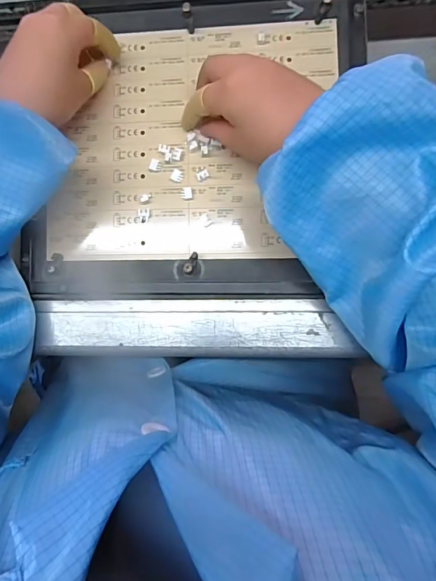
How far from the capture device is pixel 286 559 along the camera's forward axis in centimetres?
19.7

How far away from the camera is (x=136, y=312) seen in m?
0.35

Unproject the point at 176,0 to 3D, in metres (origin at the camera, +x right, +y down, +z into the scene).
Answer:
(-0.038, -0.259, 0.348)

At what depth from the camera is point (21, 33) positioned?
0.26 metres

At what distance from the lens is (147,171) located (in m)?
0.36

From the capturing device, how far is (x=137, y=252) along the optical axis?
0.36m

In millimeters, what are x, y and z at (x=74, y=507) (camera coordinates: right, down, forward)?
(-73, 108, 202)

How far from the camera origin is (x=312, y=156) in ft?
0.86

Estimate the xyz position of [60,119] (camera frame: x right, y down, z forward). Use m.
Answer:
(-0.121, -0.133, 0.293)

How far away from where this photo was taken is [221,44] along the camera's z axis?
0.36 metres

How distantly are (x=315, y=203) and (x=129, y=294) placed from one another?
17.3 centimetres

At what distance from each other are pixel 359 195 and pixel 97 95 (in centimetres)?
24.3

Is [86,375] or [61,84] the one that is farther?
[86,375]

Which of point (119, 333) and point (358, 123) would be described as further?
point (119, 333)

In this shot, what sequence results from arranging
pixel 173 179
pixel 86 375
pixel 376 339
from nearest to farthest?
1. pixel 376 339
2. pixel 173 179
3. pixel 86 375

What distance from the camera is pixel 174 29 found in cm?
35.6

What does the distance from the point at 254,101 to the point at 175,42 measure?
13.8cm

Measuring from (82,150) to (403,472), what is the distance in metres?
0.34

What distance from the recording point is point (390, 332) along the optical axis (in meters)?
0.31

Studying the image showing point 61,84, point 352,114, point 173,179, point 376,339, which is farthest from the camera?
point 173,179

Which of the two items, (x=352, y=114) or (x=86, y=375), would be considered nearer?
(x=352, y=114)

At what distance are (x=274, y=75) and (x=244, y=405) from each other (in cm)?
25.1

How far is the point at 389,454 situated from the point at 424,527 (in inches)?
1.94
